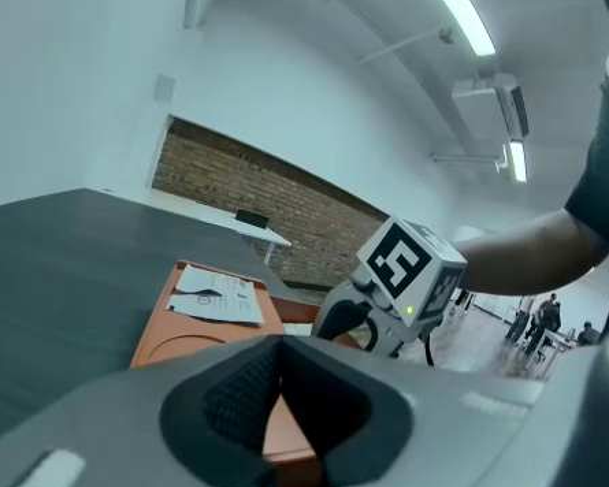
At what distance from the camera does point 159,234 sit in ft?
1.73

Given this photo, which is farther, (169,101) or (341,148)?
(341,148)

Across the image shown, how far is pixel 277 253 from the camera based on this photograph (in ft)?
7.37

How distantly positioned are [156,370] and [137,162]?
1.70 m

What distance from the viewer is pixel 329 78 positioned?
1.81 m

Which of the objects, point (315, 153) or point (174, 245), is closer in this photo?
point (174, 245)

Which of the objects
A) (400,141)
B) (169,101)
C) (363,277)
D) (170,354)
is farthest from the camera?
(400,141)

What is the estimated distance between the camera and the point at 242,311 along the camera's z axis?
202 millimetres

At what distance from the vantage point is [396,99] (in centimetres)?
235.0

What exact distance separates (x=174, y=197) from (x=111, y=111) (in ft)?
2.32

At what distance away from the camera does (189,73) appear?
3.897 ft

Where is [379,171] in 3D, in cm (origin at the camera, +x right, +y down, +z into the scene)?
(97.5, -91.0, 252.6)

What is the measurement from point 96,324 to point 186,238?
0.47 metres

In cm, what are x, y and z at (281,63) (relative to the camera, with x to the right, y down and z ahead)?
(-16.9, -165.8, 152.7)

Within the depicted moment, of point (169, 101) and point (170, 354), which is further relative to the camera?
point (169, 101)

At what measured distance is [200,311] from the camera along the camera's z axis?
177mm

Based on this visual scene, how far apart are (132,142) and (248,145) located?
38.95 inches

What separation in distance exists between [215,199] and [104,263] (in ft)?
5.23

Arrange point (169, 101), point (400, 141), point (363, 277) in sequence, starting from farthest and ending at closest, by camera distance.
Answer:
1. point (400, 141)
2. point (169, 101)
3. point (363, 277)

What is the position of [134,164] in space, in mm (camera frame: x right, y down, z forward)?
(-1212, -574, 1144)

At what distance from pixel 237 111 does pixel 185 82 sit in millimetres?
489

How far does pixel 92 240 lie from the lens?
1.036 feet

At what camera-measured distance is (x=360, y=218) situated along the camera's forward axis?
2.76 meters
